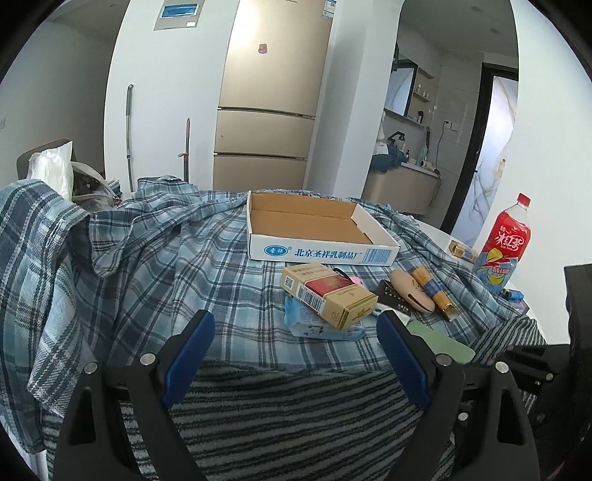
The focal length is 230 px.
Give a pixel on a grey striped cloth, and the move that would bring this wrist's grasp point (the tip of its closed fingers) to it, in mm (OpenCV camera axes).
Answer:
(296, 407), offset (1, 74, -1)

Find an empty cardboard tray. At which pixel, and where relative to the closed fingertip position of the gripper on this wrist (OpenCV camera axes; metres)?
(315,226), offset (0.038, -0.080, 0.312)

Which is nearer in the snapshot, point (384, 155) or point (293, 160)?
point (293, 160)

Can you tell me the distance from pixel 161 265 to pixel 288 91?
1.113 meters

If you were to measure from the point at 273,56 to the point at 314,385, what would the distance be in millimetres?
1293

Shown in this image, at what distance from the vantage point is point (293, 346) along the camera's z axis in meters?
0.209

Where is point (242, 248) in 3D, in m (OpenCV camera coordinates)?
(-0.082, -0.002, 0.340)

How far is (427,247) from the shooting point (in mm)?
393

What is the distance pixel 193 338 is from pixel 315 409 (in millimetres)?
103

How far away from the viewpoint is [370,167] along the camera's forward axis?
151.0 cm

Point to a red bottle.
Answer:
(503,244)

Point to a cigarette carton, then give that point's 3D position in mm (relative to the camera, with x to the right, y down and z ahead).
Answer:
(326, 292), at (28, 40, 204)

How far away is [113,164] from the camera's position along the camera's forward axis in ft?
4.044

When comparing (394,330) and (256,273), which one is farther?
(256,273)

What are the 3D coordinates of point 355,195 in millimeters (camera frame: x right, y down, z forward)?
(425, -385, 1557)

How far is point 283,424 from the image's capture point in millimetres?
111

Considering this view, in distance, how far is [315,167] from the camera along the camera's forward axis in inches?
67.50

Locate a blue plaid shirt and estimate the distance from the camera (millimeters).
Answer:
(148, 259), 251 millimeters

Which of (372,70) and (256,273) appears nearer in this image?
(256,273)

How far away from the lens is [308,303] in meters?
0.216

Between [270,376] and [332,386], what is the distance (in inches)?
1.88

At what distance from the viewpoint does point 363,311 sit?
203mm

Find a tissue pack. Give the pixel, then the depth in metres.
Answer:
[318,326], 0.206 metres
